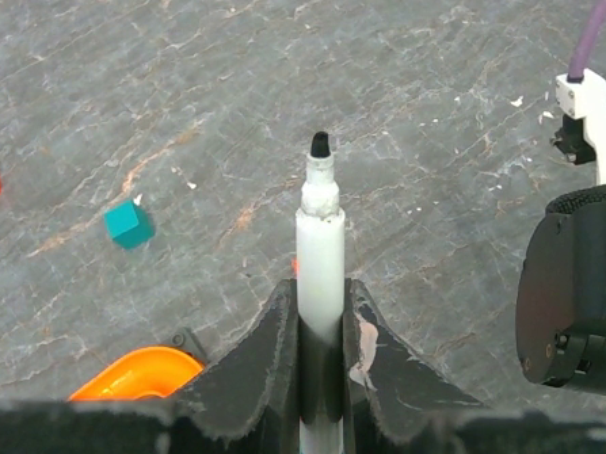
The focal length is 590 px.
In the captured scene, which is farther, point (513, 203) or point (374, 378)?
point (513, 203)

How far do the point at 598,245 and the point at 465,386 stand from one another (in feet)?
0.790

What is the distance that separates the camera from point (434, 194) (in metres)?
0.432

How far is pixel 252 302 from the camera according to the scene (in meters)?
0.431

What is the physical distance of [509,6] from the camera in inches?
19.06

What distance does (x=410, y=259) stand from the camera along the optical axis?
0.416 meters

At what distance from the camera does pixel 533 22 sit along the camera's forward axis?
473mm

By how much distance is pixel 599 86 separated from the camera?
27.5 centimetres

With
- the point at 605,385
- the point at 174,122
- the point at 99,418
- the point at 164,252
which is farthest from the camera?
the point at 174,122

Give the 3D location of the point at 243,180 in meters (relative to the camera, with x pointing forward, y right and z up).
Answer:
(0.474, -0.047, 0.037)

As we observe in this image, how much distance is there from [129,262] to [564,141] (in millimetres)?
330

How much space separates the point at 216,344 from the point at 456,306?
0.172 m

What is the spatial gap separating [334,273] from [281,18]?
18.44 inches

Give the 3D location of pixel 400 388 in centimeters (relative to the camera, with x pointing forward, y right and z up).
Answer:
(8.0, 1.4, -2.2)

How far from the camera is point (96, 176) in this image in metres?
0.509

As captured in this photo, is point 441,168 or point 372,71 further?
point 372,71

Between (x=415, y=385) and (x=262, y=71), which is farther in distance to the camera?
(x=262, y=71)

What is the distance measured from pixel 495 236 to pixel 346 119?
15.3 cm

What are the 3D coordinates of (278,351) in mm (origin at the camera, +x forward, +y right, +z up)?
(97, -4, -21)

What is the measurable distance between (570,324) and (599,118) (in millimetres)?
156

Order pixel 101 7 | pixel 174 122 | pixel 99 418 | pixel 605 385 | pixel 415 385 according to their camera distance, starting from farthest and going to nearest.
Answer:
pixel 101 7 → pixel 174 122 → pixel 605 385 → pixel 415 385 → pixel 99 418

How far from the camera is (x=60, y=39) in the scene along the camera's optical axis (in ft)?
1.925

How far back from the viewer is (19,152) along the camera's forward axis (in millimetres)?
539
